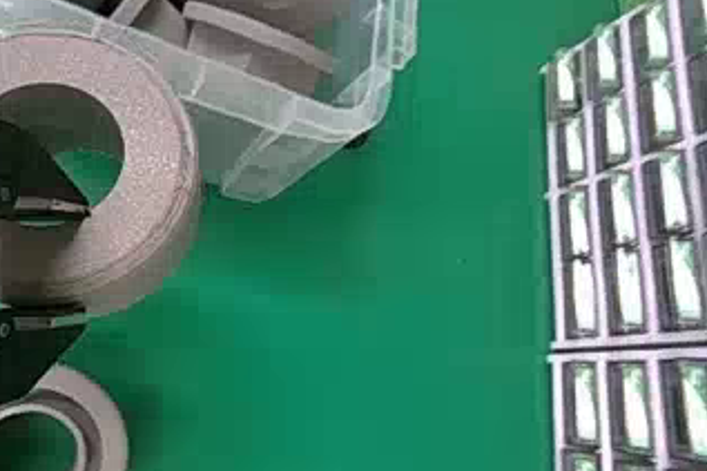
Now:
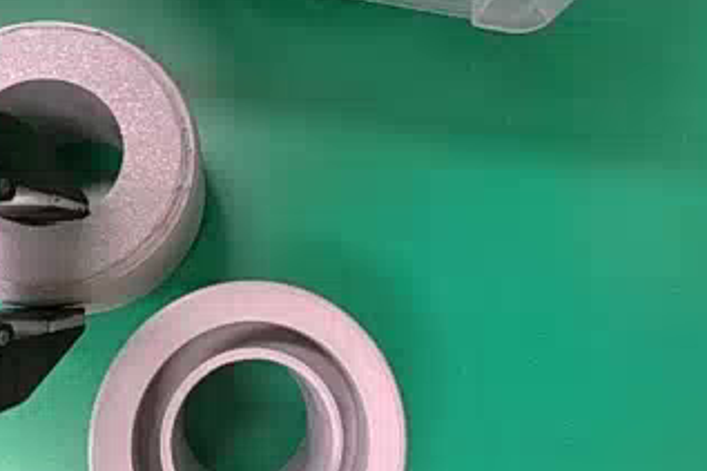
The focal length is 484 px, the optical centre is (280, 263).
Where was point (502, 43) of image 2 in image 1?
[245, 204]
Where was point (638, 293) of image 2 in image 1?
[311, 371]
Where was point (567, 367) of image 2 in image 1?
[260, 418]
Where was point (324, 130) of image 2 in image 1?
hidden
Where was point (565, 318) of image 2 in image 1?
[263, 386]
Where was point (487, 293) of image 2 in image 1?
[213, 368]
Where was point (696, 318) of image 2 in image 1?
[345, 388]
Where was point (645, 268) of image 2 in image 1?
[317, 356]
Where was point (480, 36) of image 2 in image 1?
[231, 198]
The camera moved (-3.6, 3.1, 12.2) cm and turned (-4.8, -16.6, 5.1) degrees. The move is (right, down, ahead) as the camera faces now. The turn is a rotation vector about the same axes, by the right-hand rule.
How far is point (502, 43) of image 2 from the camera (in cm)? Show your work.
Match in image 1: (245, 204)
Lens distortion: small
With the camera's turn undone = (245, 204) rotated by (4.8, 16.6, -5.1) degrees = (380, 158)
Disparity in x = 380 - 502 = -122 px
Pixels from centre = 380 - 280 = 100 px
Depth = (focal length × move right - pixels from centre × move ahead) / disparity = (484 × (-3.6) - 100 × 12.2) / (-122) = (-1742.4 - 1220) / (-122) = -2962.4 / (-122) = 24.3 cm
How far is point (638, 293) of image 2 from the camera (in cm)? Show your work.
Match in image 1: (311, 371)
Lens distortion: small
With the camera's turn undone = (311, 371) rotated by (4.8, 16.6, -5.1) degrees = (465, 325)
Disparity in x = 465 - 638 = -173 px
Pixels from centre = 465 - 280 = 185 px
Depth = (focal length × move right - pixels from centre × move ahead) / disparity = (484 × (-3.6) - 185 × 12.2) / (-173) = (-1742.4 - 2257) / (-173) = -3999.4 / (-173) = 23.1 cm
